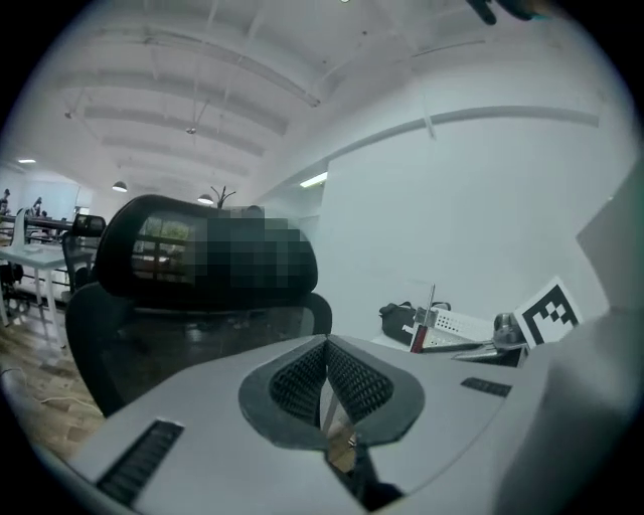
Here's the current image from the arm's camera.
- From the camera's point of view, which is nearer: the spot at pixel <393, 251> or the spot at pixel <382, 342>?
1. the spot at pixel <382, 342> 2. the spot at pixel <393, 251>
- 1. the spot at pixel <382, 342>
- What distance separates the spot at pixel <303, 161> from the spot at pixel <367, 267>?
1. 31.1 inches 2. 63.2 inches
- 2. 63.2 inches
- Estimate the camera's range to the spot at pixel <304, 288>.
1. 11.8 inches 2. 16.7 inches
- 1. 11.8 inches
